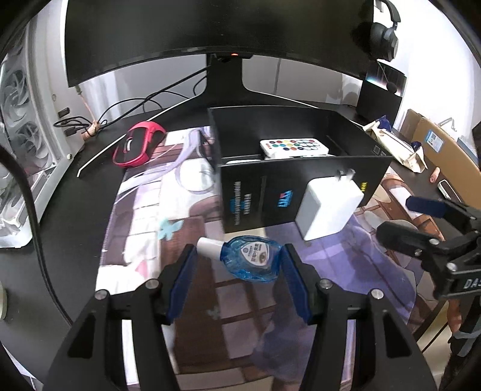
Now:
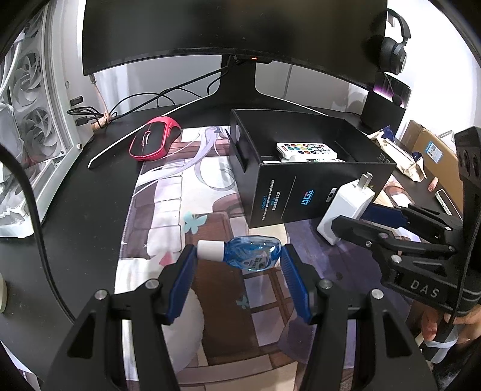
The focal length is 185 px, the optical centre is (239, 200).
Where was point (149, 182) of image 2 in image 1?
[130, 189]
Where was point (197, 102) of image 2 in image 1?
[184, 104]
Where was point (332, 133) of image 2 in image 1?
[321, 127]
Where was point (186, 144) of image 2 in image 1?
[169, 148]
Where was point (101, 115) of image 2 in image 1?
[89, 124]
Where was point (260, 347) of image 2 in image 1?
[231, 359]
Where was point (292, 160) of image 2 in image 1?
[273, 157]
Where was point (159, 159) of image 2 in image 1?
[142, 164]
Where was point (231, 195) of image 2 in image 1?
[209, 198]
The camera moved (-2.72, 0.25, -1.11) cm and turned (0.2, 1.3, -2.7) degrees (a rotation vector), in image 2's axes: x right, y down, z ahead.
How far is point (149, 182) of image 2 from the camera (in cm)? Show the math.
In image 1: (130, 189)
Lens distortion: too large to triangulate
Depth by eye ≈ 21.0 cm
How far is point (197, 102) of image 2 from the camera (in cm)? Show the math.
In image 1: (184, 104)
Lens distortion: too large to triangulate
Depth by eye ≈ 37.7 cm
